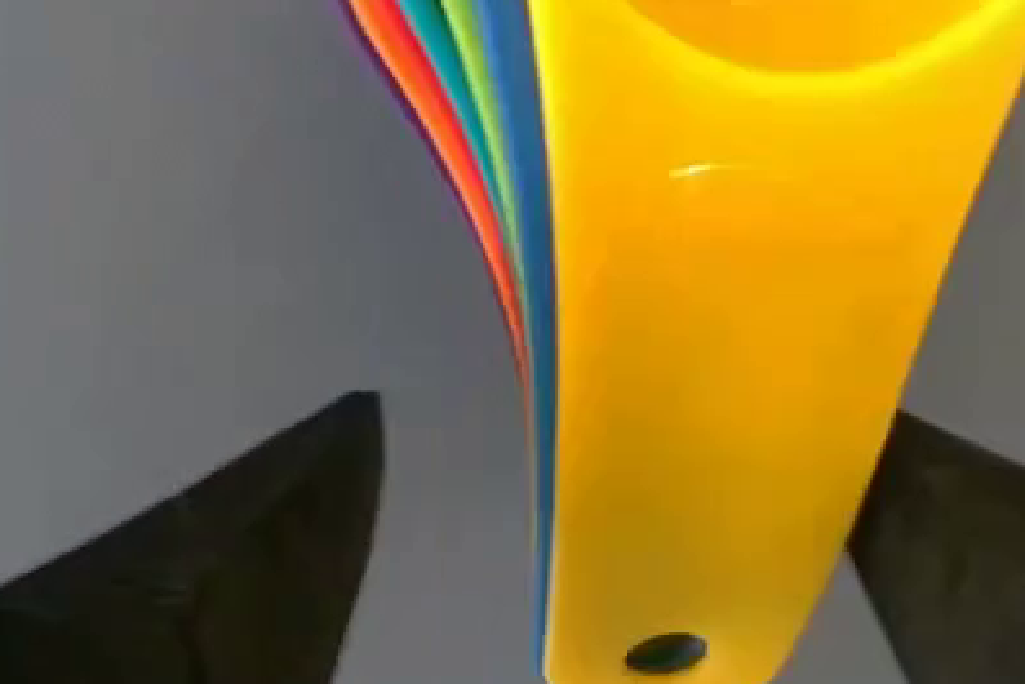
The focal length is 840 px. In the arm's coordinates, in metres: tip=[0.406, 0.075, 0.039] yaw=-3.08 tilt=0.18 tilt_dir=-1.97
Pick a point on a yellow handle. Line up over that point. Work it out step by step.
Yellow handle: pixel (734, 403)
Spot straight below the gripper: (608, 426)
Offset right in the image: about 0.007 m
Offset up in the image: about 0.014 m
Image right, in the arm's axes = (cos(yaw), sin(yaw)) = (cos(-3.08), sin(-3.08)) = (-0.998, -0.062)
Image up, in the arm's axes = (-sin(yaw), cos(yaw)) = (0.062, -0.998)
Move = offset right * image right + offset up * image up = 0.007 * (-0.998, -0.062) + 0.014 * (0.062, -0.998) = (-0.006, -0.014) m
Target = tip + move = (0.406, 0.075) + (-0.006, -0.014) = (0.400, 0.061) m
Length of the move = sqrt((-0.006)^2 + (-0.014)^2) = 0.015 m
Already lined up (within 0.02 m)? 0.015 < 0.02, so yes
